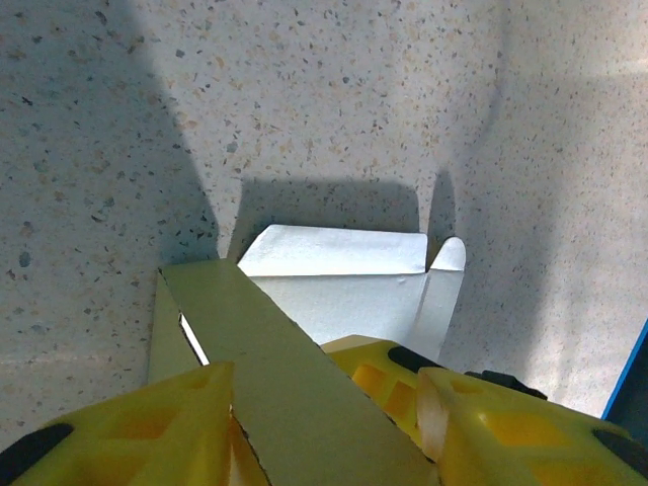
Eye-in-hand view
What side-to-side motion aligns the claw with the cardboard strip at (305, 396)? left 0.6 centimeters
